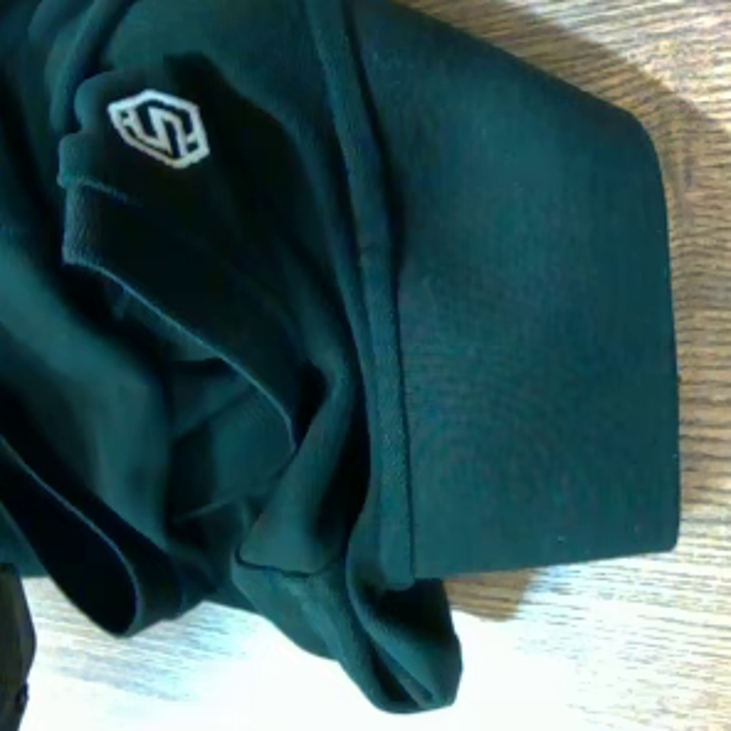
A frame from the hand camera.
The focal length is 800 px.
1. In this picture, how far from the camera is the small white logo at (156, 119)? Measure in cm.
15.7 cm.
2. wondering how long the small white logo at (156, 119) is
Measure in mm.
20 mm.
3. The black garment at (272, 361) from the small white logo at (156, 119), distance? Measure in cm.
5.4 cm.
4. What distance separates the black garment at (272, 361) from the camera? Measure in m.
0.168 m.
